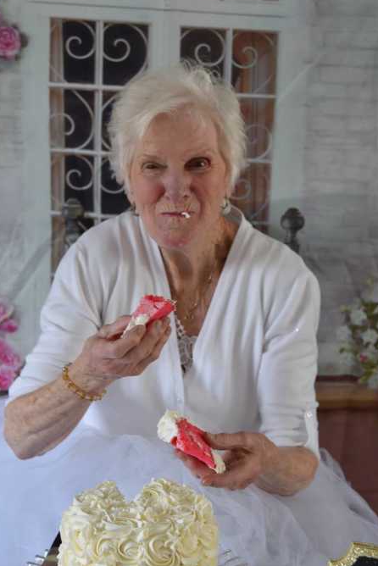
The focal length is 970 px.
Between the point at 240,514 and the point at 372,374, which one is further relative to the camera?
the point at 372,374

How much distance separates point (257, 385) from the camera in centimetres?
241

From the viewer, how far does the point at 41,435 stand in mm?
2281

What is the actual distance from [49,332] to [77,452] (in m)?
0.30

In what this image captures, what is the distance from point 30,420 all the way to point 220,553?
2.56ft

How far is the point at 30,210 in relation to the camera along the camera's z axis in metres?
2.74

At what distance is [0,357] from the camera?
9.25 ft

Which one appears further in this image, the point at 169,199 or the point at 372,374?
the point at 372,374

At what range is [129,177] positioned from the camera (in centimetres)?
241

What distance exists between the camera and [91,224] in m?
2.77

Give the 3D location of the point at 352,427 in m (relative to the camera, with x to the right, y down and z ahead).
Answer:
(0.48, 0.42, 2.86)

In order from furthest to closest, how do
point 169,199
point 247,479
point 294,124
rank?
point 294,124
point 169,199
point 247,479

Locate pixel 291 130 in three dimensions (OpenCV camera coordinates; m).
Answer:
(0.29, -0.43, 2.71)

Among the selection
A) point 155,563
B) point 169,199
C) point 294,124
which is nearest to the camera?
point 155,563

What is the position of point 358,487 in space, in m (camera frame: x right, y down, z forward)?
(0.50, 0.61, 2.90)

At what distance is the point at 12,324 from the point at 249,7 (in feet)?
3.68

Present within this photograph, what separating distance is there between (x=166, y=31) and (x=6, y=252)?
0.77 metres

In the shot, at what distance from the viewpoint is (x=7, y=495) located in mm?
2344

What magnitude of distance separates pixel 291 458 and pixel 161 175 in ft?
2.38

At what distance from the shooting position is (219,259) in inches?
98.4

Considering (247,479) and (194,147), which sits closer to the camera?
(247,479)

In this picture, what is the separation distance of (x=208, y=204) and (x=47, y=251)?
0.64m

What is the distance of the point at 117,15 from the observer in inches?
105
